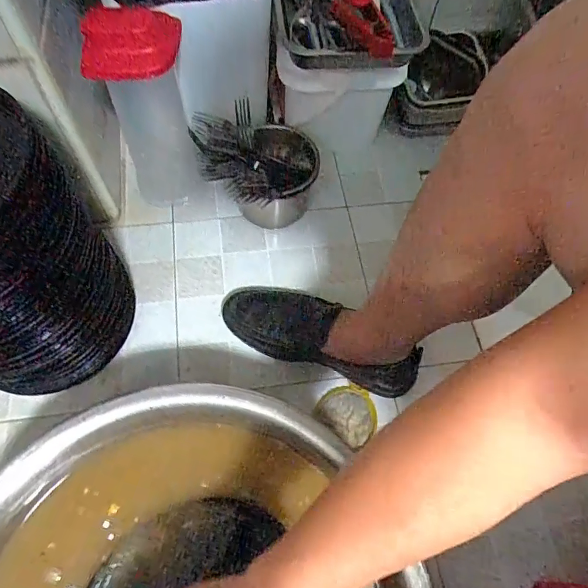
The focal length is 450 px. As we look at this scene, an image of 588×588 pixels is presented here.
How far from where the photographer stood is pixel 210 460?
502 millimetres

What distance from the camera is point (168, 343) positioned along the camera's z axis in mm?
655

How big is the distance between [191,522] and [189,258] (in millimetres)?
395

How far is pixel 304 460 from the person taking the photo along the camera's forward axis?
0.501 m

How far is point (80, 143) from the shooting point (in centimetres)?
61.0

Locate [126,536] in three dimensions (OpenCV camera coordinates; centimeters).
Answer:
(-17.2, 24.9, 46.1)

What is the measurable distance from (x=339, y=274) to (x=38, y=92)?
1.597 ft

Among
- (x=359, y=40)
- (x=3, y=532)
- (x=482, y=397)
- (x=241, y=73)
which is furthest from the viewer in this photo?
(x=241, y=73)

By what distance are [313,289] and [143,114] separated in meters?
0.358

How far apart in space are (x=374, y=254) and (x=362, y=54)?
0.990 ft

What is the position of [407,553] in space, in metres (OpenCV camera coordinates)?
(0.072, 0.165, 0.288)

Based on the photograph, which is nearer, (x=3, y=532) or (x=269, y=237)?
(x=3, y=532)

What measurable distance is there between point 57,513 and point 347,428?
0.357 meters

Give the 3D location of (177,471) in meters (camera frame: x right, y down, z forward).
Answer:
(-0.129, 0.196, 0.495)

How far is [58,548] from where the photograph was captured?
45.1cm

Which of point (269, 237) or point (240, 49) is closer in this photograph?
point (240, 49)

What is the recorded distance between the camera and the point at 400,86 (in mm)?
739

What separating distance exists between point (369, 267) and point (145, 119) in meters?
0.414

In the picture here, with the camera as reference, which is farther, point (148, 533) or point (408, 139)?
point (408, 139)

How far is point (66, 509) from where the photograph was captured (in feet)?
1.522

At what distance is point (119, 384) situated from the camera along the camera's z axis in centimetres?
63.8

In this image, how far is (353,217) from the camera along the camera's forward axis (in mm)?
802

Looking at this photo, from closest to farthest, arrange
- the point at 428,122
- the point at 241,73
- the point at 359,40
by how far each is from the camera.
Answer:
1. the point at 359,40
2. the point at 241,73
3. the point at 428,122
